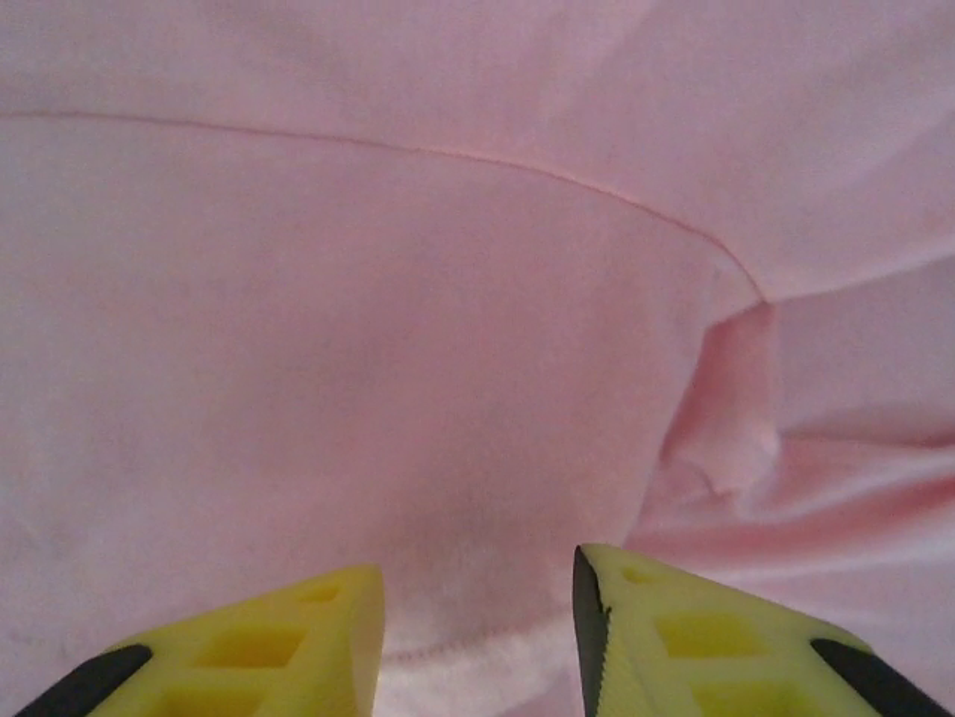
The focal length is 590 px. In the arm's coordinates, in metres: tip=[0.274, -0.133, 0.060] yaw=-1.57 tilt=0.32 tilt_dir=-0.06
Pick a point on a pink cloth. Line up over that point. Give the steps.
Pink cloth: pixel (445, 292)
Spot straight below the gripper: (476, 475)
Offset right in the picture: about -0.006 m
Offset up in the picture: about 0.045 m
Picture right, in the arm's axes = (cos(yaw), sin(yaw)) = (cos(-1.57), sin(-1.57)) = (0.001, -1.000)
Picture up, in the arm's axes = (-sin(yaw), cos(yaw)) = (1.000, 0.001)
Move = offset right * picture right + offset up * picture up = -0.006 * (0.001, -1.000) + 0.045 * (1.000, 0.001) = (0.045, 0.006) m
New position = tip + move = (0.274, -0.133) + (0.045, 0.006) = (0.319, -0.127) m
Length of the move = sqrt(0.045^2 + 0.006^2) = 0.045 m
Lined up before the move (within 0.02 m)? 0.045 >= 0.02, so no
